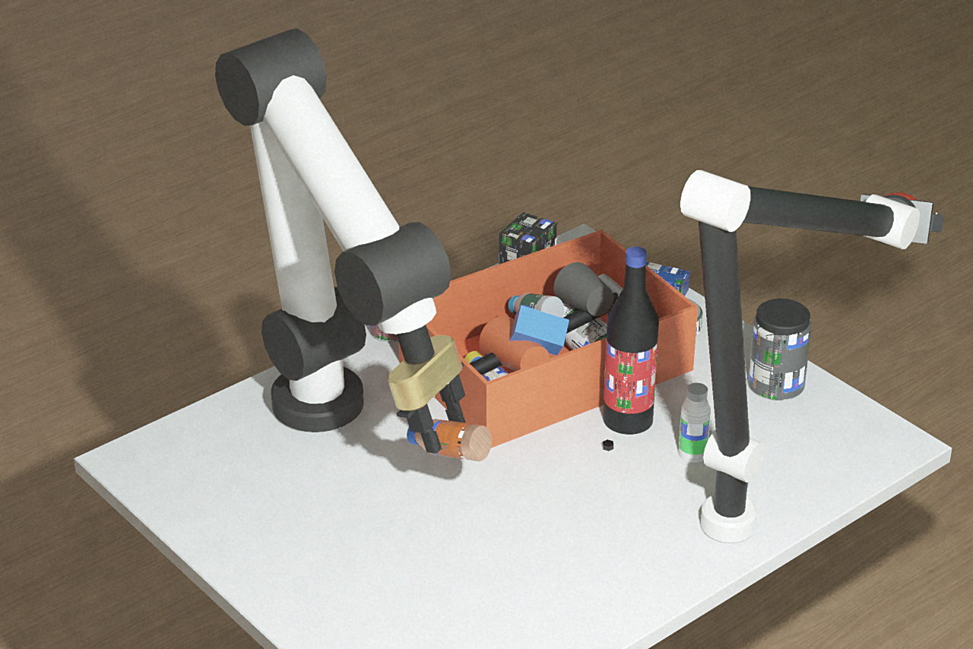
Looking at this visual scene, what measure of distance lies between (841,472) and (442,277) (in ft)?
2.28

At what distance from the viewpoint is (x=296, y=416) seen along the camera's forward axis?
310.6 cm

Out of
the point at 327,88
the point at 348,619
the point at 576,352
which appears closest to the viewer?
the point at 348,619

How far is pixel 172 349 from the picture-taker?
4404 mm

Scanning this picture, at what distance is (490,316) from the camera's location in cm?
331.8

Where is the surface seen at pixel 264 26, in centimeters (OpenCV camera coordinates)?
(-59.9, -80.4, 562.8)

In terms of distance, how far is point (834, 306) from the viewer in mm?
4536

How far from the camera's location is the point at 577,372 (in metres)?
3.11

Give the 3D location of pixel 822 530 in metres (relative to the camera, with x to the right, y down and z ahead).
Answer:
(0.476, 0.291, 2.951)

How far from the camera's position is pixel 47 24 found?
563.9cm

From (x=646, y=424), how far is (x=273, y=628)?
2.223ft

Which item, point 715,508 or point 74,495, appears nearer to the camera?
point 715,508

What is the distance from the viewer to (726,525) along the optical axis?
2.90 m

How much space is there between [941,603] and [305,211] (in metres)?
1.49

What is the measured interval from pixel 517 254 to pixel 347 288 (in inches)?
23.93

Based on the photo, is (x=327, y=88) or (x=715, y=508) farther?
(x=327, y=88)

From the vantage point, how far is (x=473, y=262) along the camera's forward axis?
184.18 inches
